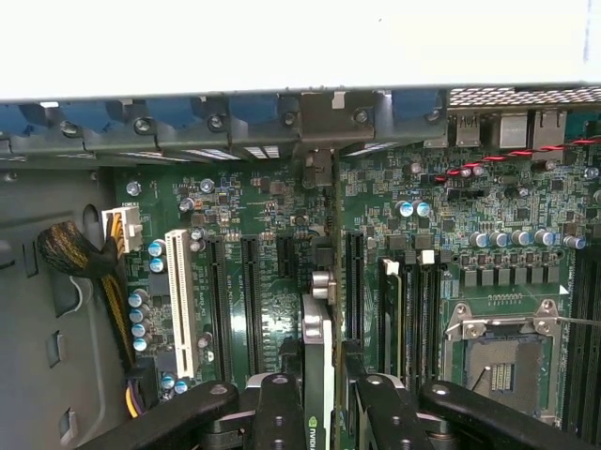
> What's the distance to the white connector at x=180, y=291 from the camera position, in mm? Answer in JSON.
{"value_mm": 209}
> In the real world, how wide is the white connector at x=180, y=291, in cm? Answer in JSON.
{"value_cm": 1.3}
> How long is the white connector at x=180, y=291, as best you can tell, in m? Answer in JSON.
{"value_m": 0.087}
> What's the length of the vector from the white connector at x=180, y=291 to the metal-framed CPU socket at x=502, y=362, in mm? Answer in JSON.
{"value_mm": 205}
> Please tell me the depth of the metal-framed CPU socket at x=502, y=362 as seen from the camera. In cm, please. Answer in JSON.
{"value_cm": 23.5}
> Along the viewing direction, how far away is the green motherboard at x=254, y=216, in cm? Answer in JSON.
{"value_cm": 21.6}
